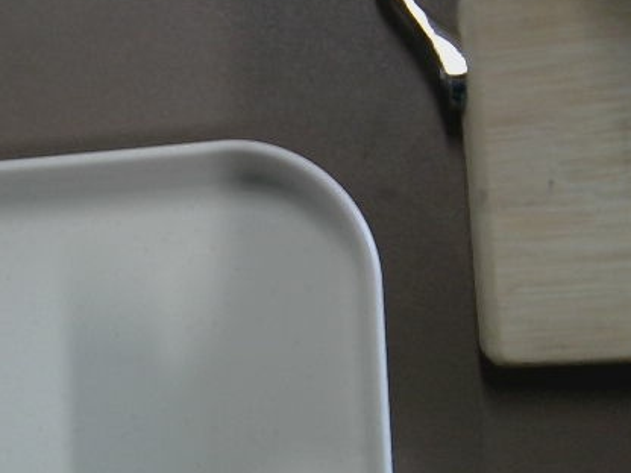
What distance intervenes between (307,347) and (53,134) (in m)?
0.086

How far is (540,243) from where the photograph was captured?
154mm

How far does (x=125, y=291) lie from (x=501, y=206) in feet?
0.309

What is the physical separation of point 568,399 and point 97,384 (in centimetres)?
11.6

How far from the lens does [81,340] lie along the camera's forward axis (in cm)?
17.9

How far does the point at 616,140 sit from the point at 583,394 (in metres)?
0.058

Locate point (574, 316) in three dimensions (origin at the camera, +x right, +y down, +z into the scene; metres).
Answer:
(0.054, 0.017, 0.153)

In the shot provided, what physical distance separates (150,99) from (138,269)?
0.044 metres

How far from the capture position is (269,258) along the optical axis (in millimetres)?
174

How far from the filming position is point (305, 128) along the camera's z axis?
174 millimetres

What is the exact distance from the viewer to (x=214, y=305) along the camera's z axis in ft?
0.576

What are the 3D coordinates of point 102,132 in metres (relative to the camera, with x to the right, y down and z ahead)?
(-0.055, -0.027, 0.179)

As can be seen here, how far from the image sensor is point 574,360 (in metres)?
0.153

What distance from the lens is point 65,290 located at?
0.179m

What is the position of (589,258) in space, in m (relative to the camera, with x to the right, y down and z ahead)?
(0.057, 0.005, 0.153)

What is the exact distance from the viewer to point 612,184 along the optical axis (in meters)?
0.153

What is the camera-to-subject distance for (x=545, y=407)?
0.548 ft

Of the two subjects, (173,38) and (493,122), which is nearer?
(493,122)

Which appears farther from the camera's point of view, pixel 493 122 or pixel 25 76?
pixel 25 76
